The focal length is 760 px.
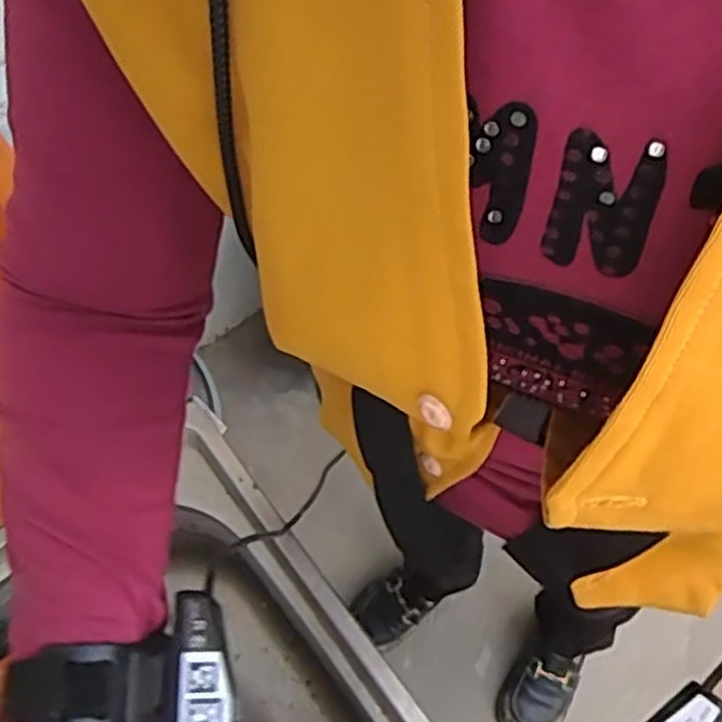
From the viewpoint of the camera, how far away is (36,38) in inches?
11.41

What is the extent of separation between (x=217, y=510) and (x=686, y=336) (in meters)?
0.488

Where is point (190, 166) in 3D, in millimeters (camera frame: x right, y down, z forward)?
(-61, -71, 272)

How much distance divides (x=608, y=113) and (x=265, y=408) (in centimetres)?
116.7

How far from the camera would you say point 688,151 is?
17.4cm

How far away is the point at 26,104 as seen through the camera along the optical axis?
0.305 metres

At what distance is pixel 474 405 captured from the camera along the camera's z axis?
23.4 cm

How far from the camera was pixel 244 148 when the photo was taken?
250 millimetres

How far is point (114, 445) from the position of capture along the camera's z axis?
36.3cm

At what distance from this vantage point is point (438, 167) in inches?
7.58

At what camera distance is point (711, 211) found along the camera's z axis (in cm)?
18.0

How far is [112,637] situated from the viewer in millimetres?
341

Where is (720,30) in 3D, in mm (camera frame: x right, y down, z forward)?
(75, -69, 154)

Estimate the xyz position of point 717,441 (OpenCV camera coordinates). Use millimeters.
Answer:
(97, 21, 207)

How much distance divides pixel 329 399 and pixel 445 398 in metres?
0.258

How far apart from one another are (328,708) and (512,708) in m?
0.564
